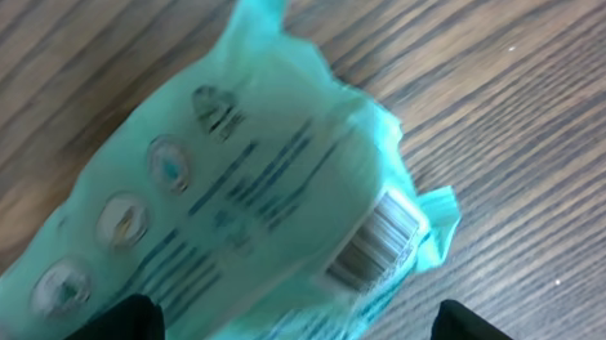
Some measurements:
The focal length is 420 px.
Guess how far the spot at pixel (317, 226) is from the lens.
a: 2.7cm
b: 1.5cm
c: 5.0cm
d: 9.2cm
Answer:
d
If I drew a straight line from the spot at pixel (70, 108) to the spot at pixel (259, 309), how long would it be?
a: 6.8cm
b: 2.1cm
c: 1.2cm
d: 3.8cm
Answer:
a
distance from camera to the spot at pixel (228, 171)?
a: 5.1cm
b: 31.3cm
c: 9.3cm
d: 17.1cm
Answer:
c
does the spot at pixel (507, 79) sit further than 6cm away from the lens
a: Yes
b: No
Answer:
a
From where this photo was taken, how far away is the spot at pixel (70, 108)?
a: 6.9cm
b: 15.2cm
c: 10.2cm
d: 22.4cm
Answer:
c
Find the depth of the spot at pixel (259, 309).
a: 39.3cm
b: 9.4cm
c: 19.2cm
Answer:
b
Estimate the camera's range to the spot at pixel (281, 222).
a: 9.3cm
b: 4.3cm
Answer:
a
Compute the depth of the spot at pixel (371, 36) in camera coordinates.
a: 5.8cm
b: 10.5cm
Answer:
b
